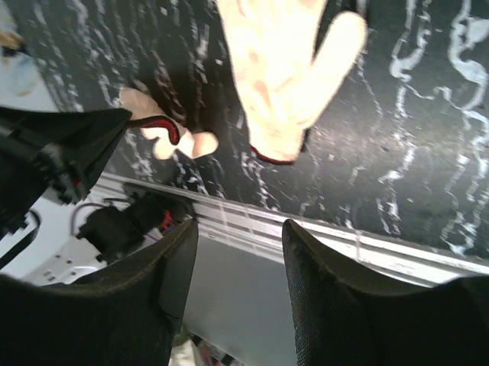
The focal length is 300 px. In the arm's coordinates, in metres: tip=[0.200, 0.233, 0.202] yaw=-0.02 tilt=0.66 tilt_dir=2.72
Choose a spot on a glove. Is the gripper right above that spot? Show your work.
Glove: pixel (286, 87)
Going straight down, the gripper lands at: (363, 111)
Gap right in the image ≈ -0.077 m
Gap up in the image ≈ 0.009 m
Image right, in the arm's axes = (cos(yaw), sin(yaw)) = (cos(-0.02), sin(-0.02)) = (1.000, -0.020)
Image up, in the arm's axes = (-sin(yaw), cos(yaw)) = (0.020, 1.000)
Move = gap right × image right + gap up × image up = -0.077 × (1.000, -0.020) + 0.009 × (0.020, 1.000) = (-0.077, 0.011) m
Target = tip + move = (0.200, 0.233) + (-0.077, 0.011) = (0.123, 0.244) m
Length of the move = √((-0.077)² + 0.011²) = 0.078 m
Lined up (within 0.02 m)? 0.078 ≥ 0.02, so no
